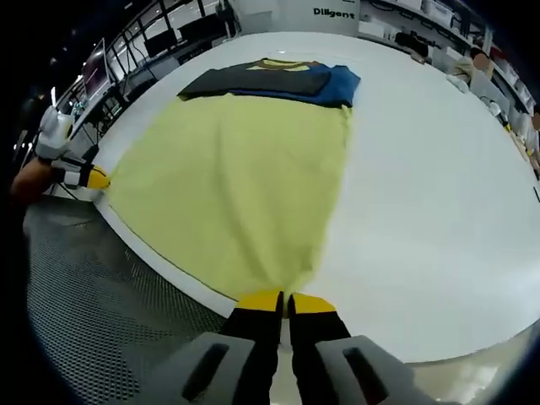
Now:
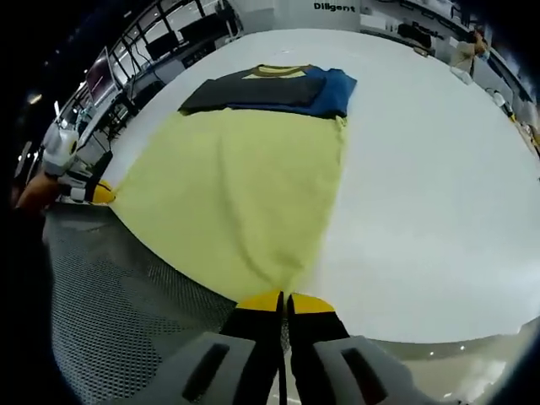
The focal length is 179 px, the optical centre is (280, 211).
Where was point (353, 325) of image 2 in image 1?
hidden
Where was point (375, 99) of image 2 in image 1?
[379, 95]
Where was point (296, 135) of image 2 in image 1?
[300, 121]
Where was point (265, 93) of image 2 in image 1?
[269, 82]
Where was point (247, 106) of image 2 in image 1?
[250, 93]
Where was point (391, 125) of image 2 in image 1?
[396, 120]
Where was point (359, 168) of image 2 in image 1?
[366, 156]
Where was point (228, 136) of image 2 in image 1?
[228, 119]
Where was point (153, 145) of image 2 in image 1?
[149, 129]
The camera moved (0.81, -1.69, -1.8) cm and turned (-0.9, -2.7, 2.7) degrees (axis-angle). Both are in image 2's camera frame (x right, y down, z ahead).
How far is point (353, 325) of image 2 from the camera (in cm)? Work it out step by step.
Match in image 1: hidden, so can't triangulate
Depth by eye ~ 12.0 cm
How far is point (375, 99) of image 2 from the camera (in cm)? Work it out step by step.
Match in image 1: (379, 95)
Lens distortion: too large to triangulate
Depth by eye ~ 22.4 cm
